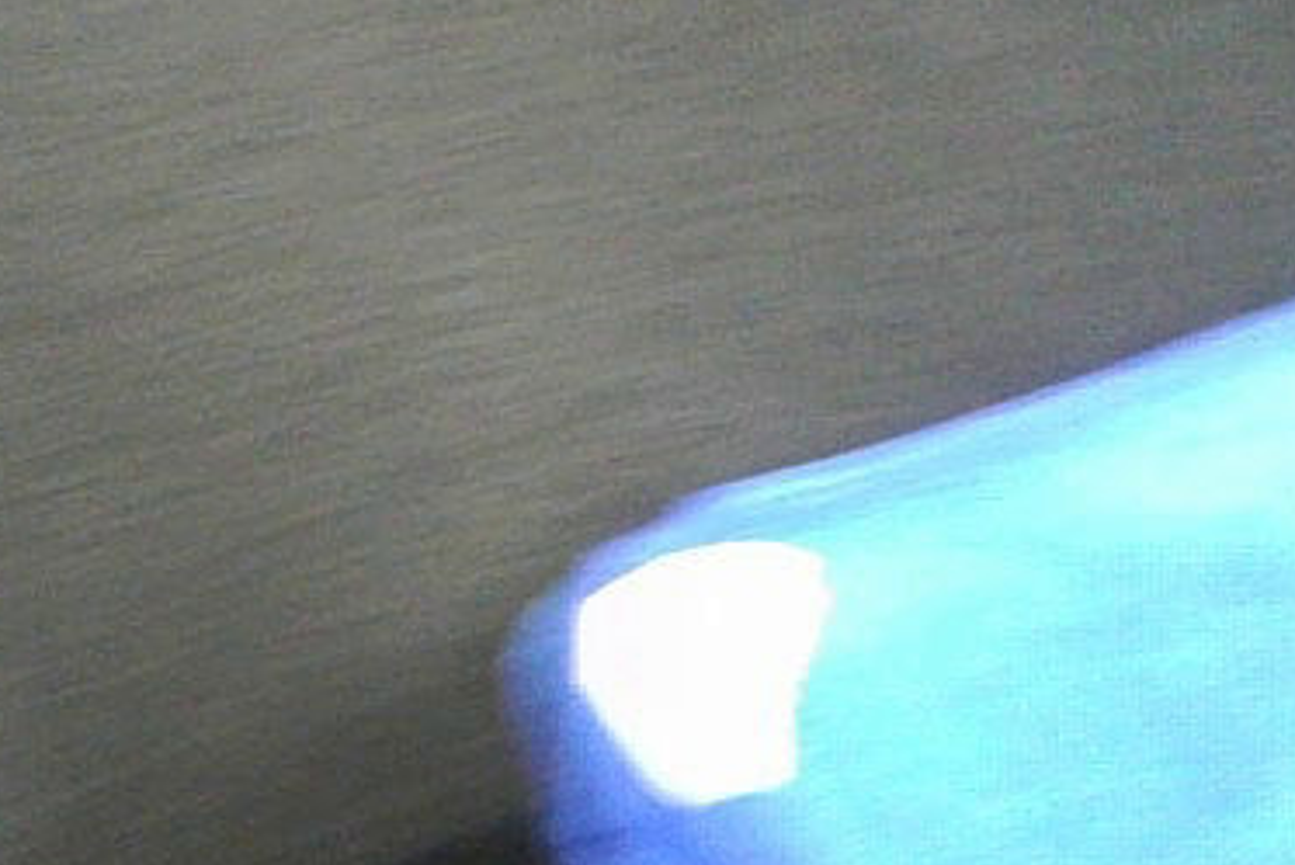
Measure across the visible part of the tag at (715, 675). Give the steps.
Real size ≈ 2.9 cm
Endpoints: (574, 675), (807, 675)
Size in the image = 807 - 574 = 233 px
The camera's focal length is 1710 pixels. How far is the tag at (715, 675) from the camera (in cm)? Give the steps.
Distance from the camera = focal length × real size / size in the image = 1710 × 2.9 / 233 = 21.3 cm
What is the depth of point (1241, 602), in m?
0.227
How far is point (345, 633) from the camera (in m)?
0.215
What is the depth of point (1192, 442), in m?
0.241
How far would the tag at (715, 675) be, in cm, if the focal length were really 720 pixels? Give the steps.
Distance from the camera = focal length × real size / size in the image = 720 × 2.9 / 233 = 9.0 cm
